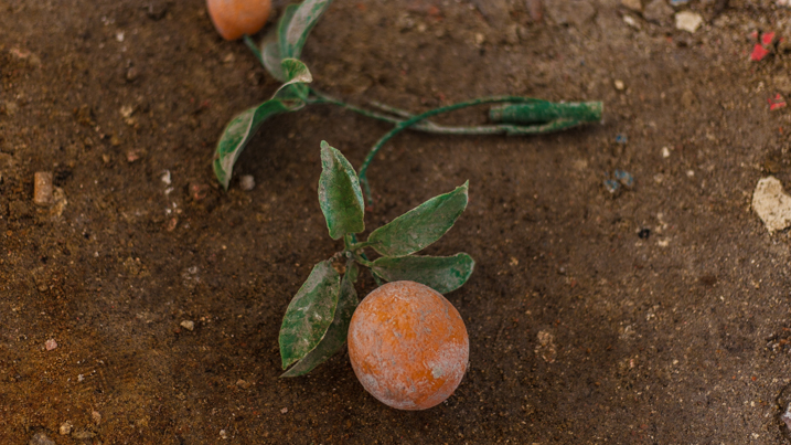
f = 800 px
[request] Give the range difference of the spot at (198, 239) relative to the orange fruit at (408, 346). Give it in mm. Number only.
[reply] 57
[request] Given 400 millimeters, is the green leaf at (258, 117) nearer the camera than that?
[reply] yes
[request] Say the depth of the spot at (66, 305). Give it in mm. Number only.
[reply] 255
[request] What's the depth of the spot at (758, 218) in this frame, in mm? Number only.
[reply] 278
[request] How far does the spot at (718, 402) lie from the point of view of this shot, in mm? Number only.
[reply] 255
